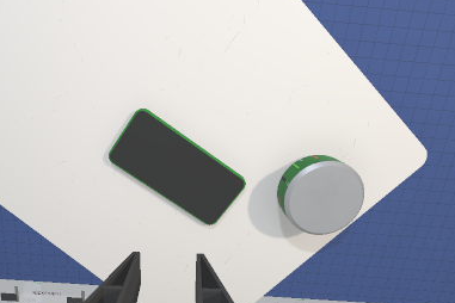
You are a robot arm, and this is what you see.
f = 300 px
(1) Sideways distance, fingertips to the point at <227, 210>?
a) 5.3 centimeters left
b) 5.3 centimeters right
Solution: b) 5.3 centimeters right
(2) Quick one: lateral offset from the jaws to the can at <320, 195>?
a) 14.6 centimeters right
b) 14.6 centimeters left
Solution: a) 14.6 centimeters right
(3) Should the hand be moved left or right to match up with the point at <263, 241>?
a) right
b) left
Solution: a) right
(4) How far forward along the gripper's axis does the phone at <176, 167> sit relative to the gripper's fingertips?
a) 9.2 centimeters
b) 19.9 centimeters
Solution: b) 19.9 centimeters
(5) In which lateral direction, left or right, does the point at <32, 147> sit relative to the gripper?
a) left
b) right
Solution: a) left
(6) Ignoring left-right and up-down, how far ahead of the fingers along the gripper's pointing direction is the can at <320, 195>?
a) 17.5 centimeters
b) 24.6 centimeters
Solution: a) 17.5 centimeters
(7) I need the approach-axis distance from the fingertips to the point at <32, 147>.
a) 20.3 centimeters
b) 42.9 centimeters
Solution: a) 20.3 centimeters
